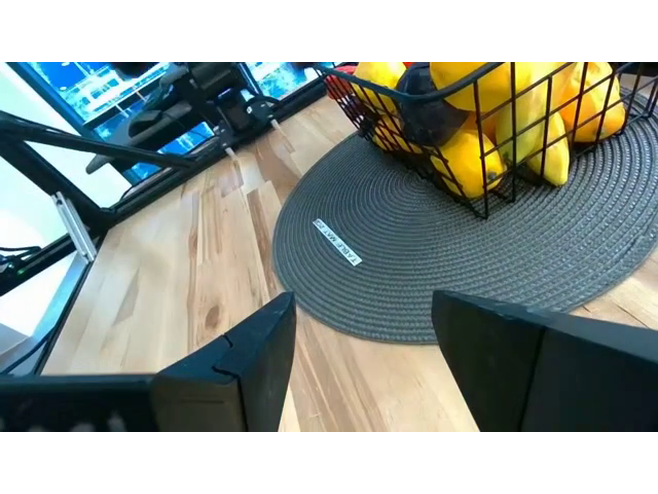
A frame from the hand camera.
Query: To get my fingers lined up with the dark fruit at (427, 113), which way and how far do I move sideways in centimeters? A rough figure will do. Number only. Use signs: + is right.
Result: 5
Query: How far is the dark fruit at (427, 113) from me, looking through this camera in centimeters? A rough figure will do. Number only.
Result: 24
